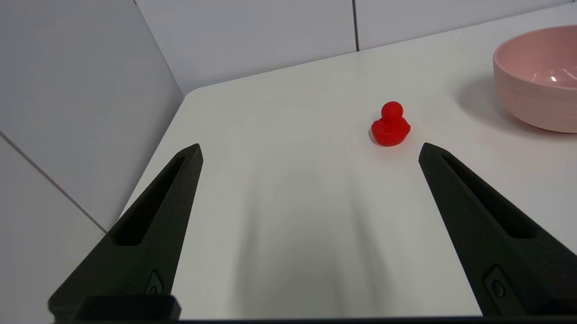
[request] Could you estimate how far the pink bowl seen at 536,85 is from the camera? (Unit: cm)
[reply] Approx. 26.1 centimeters.
[request] So how far away from us is the duck seen at 390,124 in this picture? (Unit: cm)
[reply] Approx. 34.2 centimeters.
[request] What's the minimum gripper opening that fits around the duck seen at 390,124? (Unit: cm)
[reply] Approx. 3.7 centimeters.
